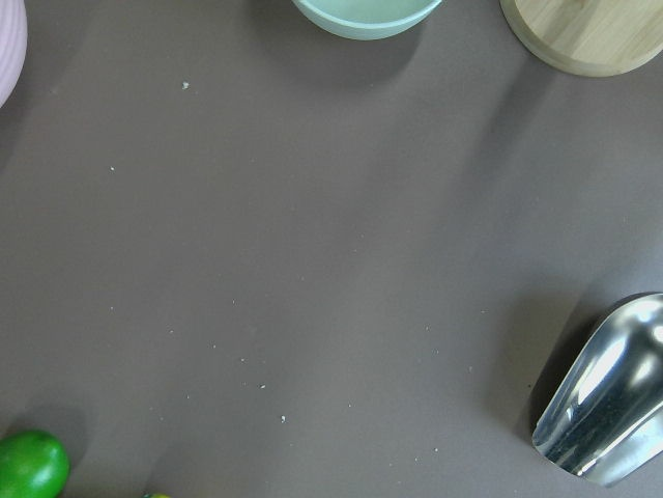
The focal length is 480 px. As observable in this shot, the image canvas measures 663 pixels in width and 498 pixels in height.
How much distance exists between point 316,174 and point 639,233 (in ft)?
0.827

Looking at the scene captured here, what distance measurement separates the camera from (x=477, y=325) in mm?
358

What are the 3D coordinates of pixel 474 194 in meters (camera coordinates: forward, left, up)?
(0.365, -0.108, 0.040)

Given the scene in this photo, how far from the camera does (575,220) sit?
1.200 ft

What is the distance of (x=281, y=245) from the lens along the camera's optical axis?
35.7 cm

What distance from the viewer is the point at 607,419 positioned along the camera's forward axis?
33.8 cm

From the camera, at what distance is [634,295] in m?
0.333

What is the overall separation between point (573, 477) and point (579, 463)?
0.023 meters

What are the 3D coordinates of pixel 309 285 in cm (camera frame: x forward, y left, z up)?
(35.6, 1.8, -2.8)

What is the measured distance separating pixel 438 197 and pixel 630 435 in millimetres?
215

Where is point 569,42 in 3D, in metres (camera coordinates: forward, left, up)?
(0.364, -0.180, 0.156)

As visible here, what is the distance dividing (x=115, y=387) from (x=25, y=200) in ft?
0.501

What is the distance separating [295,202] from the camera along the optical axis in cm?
36.0

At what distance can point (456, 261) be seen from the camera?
36.1 centimetres

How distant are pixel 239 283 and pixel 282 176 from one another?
86mm

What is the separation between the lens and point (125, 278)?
1.153ft

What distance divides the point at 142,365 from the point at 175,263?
7.8 centimetres

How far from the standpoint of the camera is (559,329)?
36.1 cm
